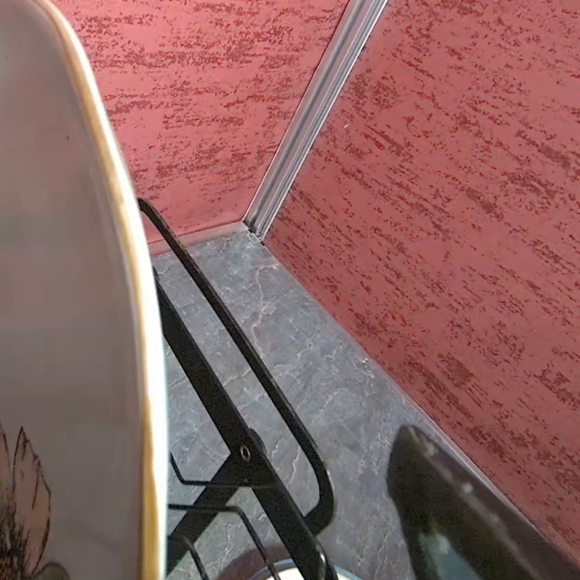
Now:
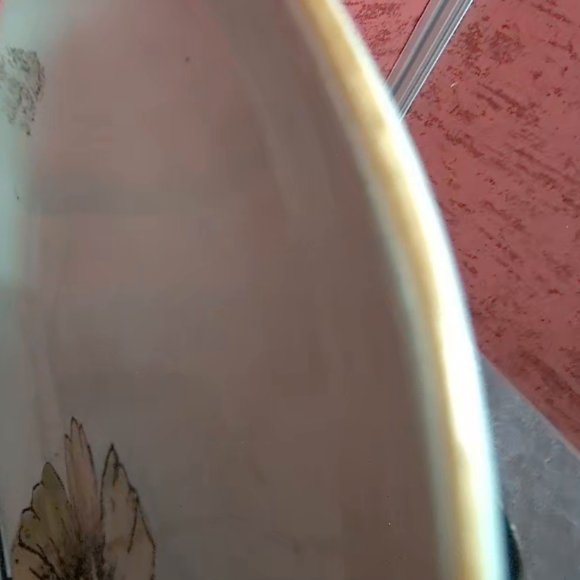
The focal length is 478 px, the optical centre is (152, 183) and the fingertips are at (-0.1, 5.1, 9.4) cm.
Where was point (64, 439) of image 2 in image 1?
out of view
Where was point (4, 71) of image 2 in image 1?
out of view
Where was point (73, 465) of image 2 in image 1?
out of view
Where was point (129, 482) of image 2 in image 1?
[34, 451]
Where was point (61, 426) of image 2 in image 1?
out of view
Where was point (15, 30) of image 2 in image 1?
out of view
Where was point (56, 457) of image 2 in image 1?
out of view
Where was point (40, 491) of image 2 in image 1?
out of view
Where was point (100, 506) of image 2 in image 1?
[12, 482]
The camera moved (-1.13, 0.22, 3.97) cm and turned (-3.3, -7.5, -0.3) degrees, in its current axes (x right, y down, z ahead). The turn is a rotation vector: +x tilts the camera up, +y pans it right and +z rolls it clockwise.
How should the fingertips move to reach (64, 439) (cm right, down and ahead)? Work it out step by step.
Match in image 1: out of view, so can't triangulate
Depth by eye ≈ 12.4 cm
Right of the camera ≈ -2.3 cm
Down from the camera ≈ 6.2 cm
Offset = (right, down, depth) - fingertips = (-2.3, 6.2, 12.4) - (-0.1, 5.1, 9.4) = (-2.2, 1.1, 3.0) cm
Would the fingertips close on that exact spot? no
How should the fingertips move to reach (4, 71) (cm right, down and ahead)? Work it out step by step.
Match in image 1: out of view, so can't triangulate
Depth by eye ≈ 14.6 cm
Right of the camera ≈ -4.5 cm
Down from the camera ≈ -3.2 cm
Offset = (right, down, depth) - fingertips = (-4.5, -3.2, 14.6) - (-0.1, 5.1, 9.4) = (-4.4, -8.3, 5.2) cm
Would the fingertips close on that exact spot? no
